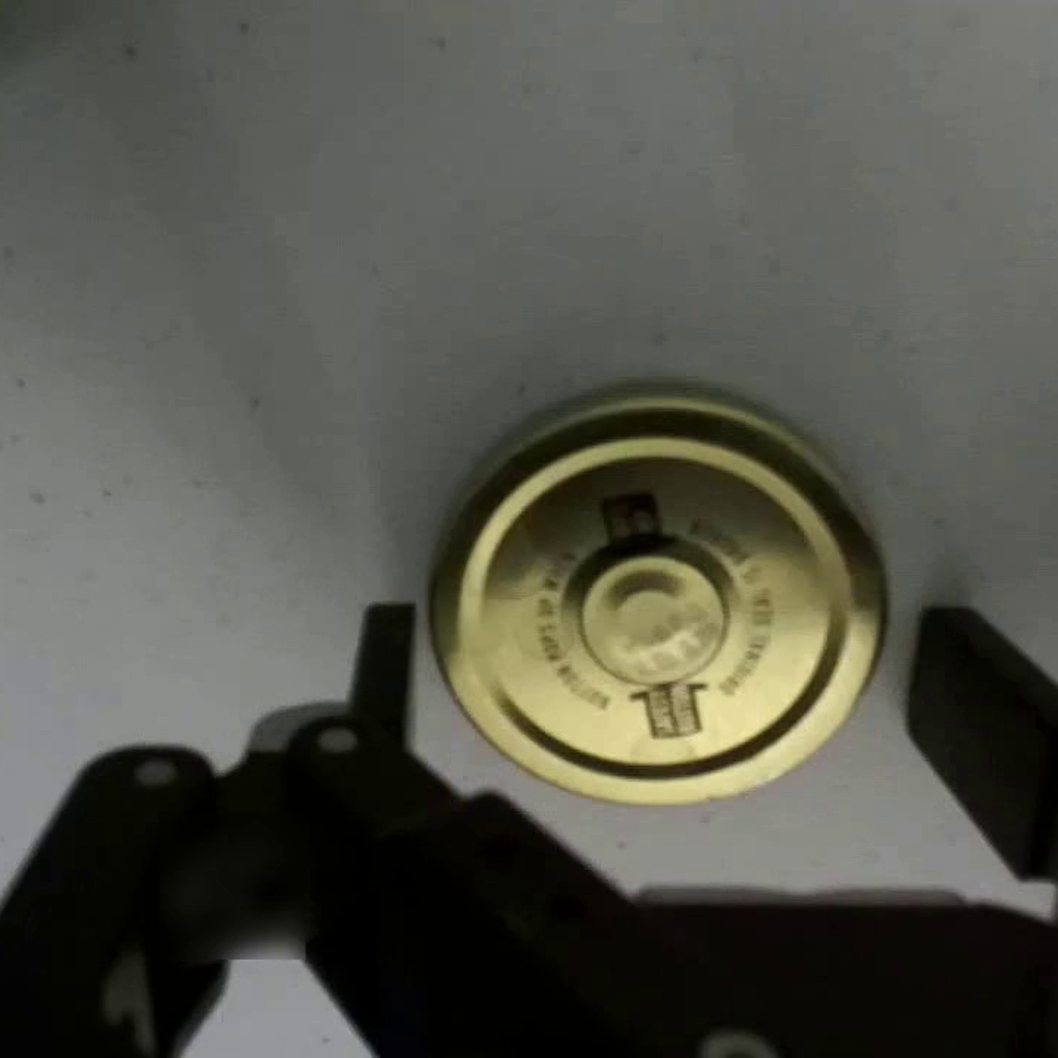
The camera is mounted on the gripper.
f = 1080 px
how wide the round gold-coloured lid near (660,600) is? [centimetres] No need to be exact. It measures about 6 centimetres.
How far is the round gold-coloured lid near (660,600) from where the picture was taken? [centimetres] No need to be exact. Its depth is about 15 centimetres.
